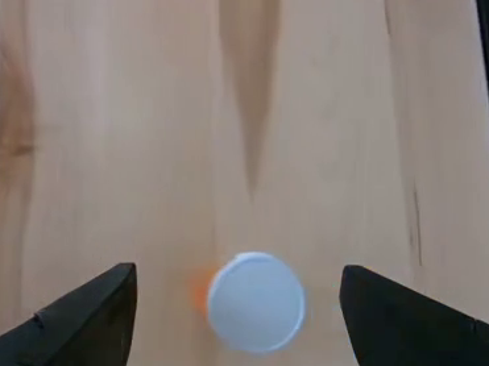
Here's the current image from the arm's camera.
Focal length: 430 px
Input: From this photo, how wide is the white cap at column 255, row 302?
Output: Approximately 2.7 cm
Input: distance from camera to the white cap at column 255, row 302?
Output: Approximately 11.5 cm
